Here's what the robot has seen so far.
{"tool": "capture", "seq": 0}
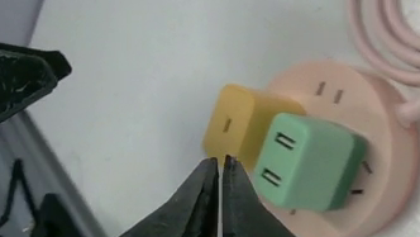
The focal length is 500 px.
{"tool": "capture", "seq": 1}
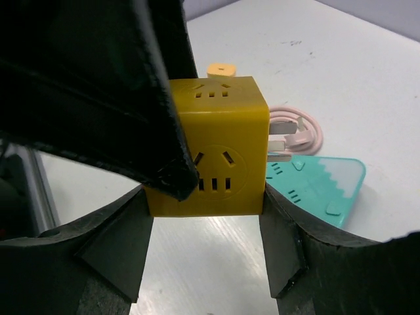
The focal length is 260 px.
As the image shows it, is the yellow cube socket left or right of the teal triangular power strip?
left
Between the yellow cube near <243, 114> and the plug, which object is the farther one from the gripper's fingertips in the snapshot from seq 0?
yellow cube
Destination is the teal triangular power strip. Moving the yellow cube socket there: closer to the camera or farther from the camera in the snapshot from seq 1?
farther
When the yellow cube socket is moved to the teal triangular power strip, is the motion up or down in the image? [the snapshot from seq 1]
down
